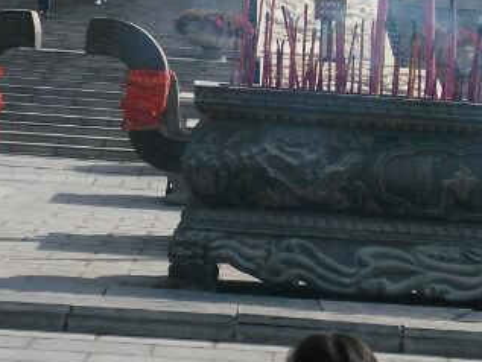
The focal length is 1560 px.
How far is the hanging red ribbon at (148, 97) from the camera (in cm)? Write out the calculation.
Edges: (145, 69), (145, 130)
True size ≈ 34.4 cm
Size in pixels = 130 - 69 = 61 px
Distance = focal length × true size / size in pixels = 1560 × 34.4 / 61 = 879.7 cm
